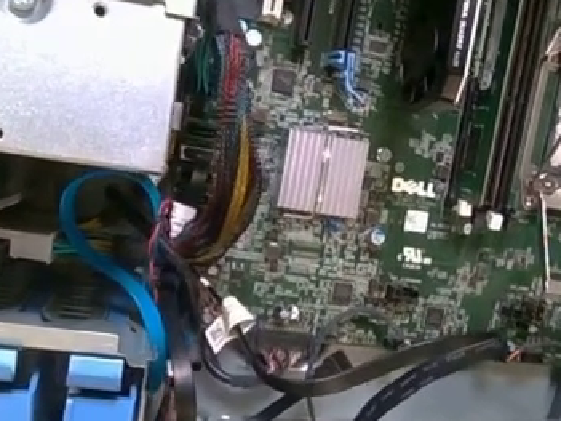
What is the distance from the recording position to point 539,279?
1.225 feet

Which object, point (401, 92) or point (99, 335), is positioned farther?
point (401, 92)

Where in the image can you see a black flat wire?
(433, 364)

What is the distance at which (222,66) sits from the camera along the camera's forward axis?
249mm

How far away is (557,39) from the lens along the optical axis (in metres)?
0.358

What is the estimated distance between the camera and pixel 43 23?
0.168 meters

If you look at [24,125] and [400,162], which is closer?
[24,125]

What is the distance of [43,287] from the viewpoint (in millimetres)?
234

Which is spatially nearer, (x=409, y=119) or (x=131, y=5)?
(x=131, y=5)

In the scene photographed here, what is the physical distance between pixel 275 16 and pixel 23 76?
16.8 centimetres

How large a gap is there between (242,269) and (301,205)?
0.046m

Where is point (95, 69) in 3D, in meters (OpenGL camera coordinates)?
(-0.050, 0.038, -0.172)

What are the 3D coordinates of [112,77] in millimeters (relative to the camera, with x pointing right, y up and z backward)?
(-46, 36, -173)

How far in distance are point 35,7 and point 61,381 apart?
4.44 inches

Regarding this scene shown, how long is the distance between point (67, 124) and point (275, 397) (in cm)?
22.0

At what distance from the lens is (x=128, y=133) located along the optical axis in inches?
6.89

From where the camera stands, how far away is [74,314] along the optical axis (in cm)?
20.9

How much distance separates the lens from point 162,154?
0.178 meters
